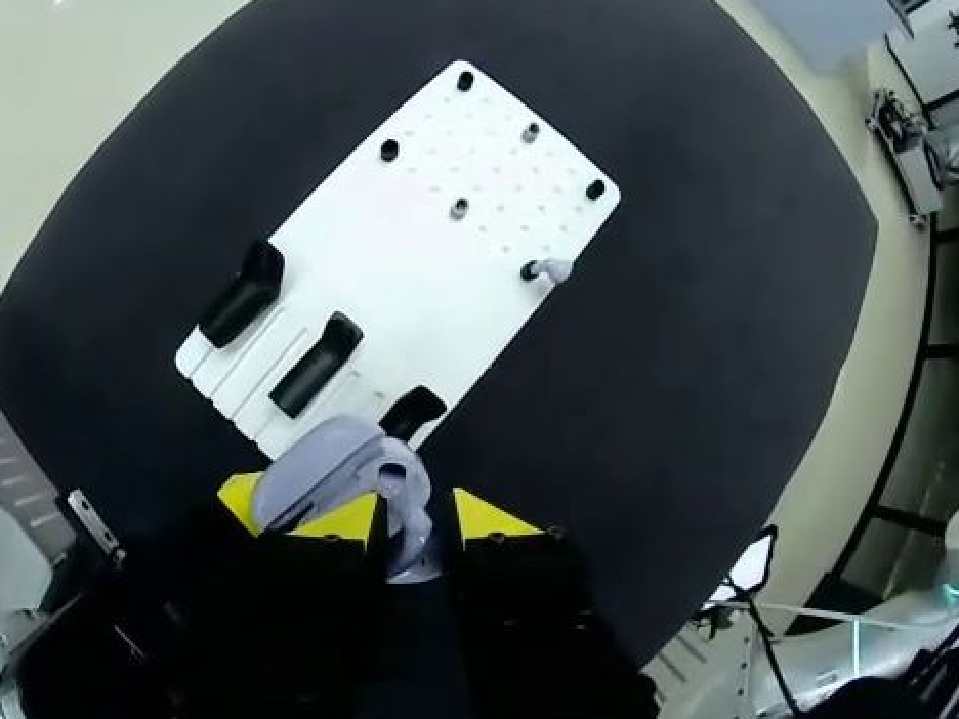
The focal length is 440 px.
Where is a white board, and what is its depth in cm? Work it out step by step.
Location: (435, 291)
Edge pixels: (309, 196), (488, 365)
Size in the image = √((488 - 309)² + (365 - 196)²) = 246 px
Actual size ≈ 15.9 cm
Depth = focal length · actual size / size in the image = 440 · 15.9 / 246 = 28.4 cm
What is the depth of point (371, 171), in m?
0.269
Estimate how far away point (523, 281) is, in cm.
27.4
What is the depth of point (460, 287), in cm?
27.0
